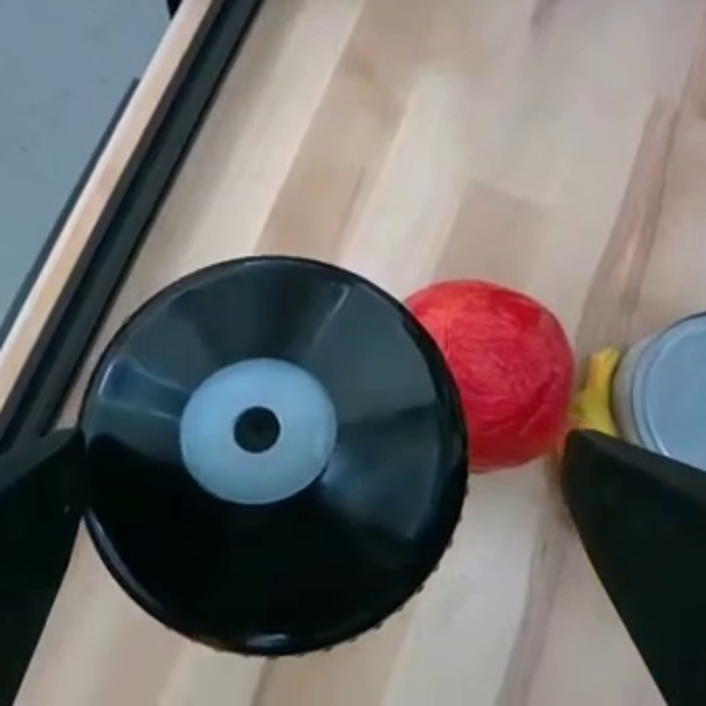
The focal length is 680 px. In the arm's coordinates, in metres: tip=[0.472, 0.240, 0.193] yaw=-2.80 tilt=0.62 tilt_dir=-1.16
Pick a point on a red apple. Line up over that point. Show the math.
Red apple: pixel (500, 369)
Going straight down, the gripper lands at: (331, 455)
Offset right in the picture ≈ 0.067 m
Offset up in the picture ≈ 0.043 m
Picture right, in the arm's axes = (cos(yaw), sin(yaw)) = (cos(-2.80), sin(-2.80)) = (-0.942, -0.335)
Picture up, in the arm's axes = (-sin(yaw), cos(yaw)) = (0.335, -0.942)
Move = offset right · picture right + offset up · picture up = 0.067 · (-0.942, -0.335) + 0.043 · (0.335, -0.942) = (-0.049, -0.063) m
New position = tip + move = (0.472, 0.240) + (-0.049, -0.063) = (0.423, 0.177) m
Distance to move = √((-0.049)² + (-0.063)²) = 0.080 m
Lined up before the move (within 0.02 m)? 0.080 ≥ 0.02, so no
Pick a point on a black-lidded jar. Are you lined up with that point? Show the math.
Black-lidded jar: pixel (273, 452)
Going straight down, the gripper lands at: (331, 455)
Offset right in the picture ≈ -0.010 m
Offset up in the picture ≈ -0.001 m
Picture right, in the arm's axes = (cos(yaw), sin(yaw)) = (cos(-2.80), sin(-2.80)) = (-0.942, -0.335)
Picture up, in the arm's axes = (-sin(yaw), cos(yaw)) = (0.335, -0.942)
Move = offset right · picture right + offset up · picture up = -0.010 · (-0.942, -0.335) + (-0.001) · (0.335, -0.942) = (0.009, 0.004) m
New position = tip + move = (0.472, 0.240) + (0.009, 0.004) = (0.481, 0.244) m
Distance to move = √(0.009² + 0.004²) = 0.010 m
Lined up (within 0.02 m)? 0.010 < 0.02, so yes
